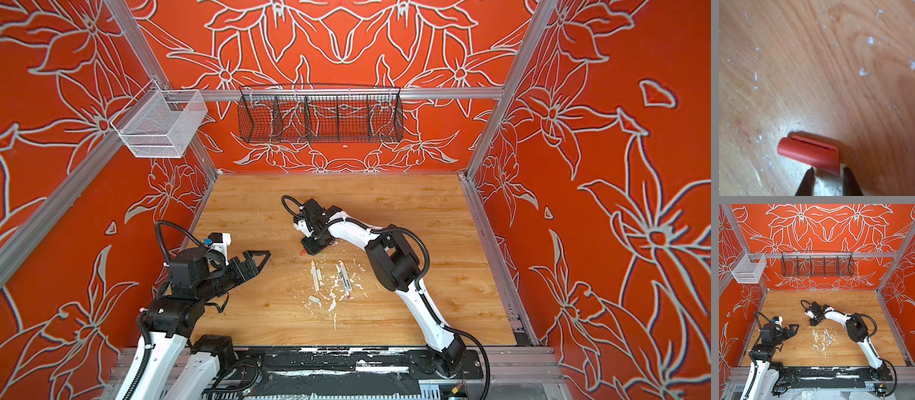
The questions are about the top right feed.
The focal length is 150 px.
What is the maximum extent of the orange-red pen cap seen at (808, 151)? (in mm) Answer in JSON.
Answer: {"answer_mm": 42}
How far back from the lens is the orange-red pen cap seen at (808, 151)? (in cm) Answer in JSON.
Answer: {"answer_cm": 9.5}
